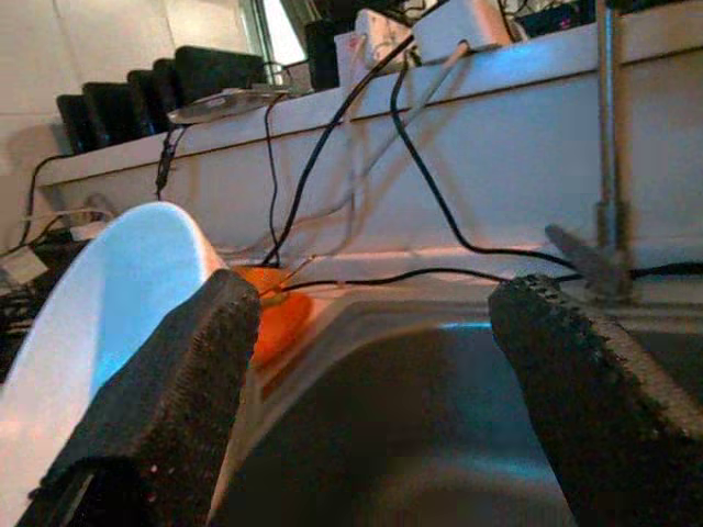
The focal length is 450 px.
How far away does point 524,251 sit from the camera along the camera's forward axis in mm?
431

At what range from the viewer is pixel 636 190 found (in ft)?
1.341

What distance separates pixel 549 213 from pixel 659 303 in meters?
0.128

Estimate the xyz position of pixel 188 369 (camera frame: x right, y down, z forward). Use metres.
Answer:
(-0.025, 0.017, 0.066)

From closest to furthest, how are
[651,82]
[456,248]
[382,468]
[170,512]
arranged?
[170,512] < [651,82] < [382,468] < [456,248]

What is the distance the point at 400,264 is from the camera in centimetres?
53.6

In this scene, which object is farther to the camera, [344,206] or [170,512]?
[344,206]

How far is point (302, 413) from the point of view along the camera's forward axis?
1.200 ft

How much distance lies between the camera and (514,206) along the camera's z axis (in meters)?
0.460

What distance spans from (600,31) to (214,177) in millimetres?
498

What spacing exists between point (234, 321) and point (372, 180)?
1.519 feet

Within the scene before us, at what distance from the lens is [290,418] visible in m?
0.354

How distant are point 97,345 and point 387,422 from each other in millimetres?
287

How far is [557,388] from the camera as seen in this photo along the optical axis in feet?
0.253

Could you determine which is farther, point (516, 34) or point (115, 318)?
point (516, 34)

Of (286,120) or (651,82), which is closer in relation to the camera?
(651,82)

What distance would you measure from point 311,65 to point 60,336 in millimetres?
443

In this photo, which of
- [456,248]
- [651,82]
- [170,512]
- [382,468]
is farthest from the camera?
[456,248]

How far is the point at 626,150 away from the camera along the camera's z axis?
400mm

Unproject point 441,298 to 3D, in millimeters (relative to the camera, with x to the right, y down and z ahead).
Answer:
(96, 44, 473)

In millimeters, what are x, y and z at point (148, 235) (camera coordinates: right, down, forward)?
(-108, -12, 229)

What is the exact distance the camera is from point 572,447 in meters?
0.073

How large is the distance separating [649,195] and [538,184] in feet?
0.321
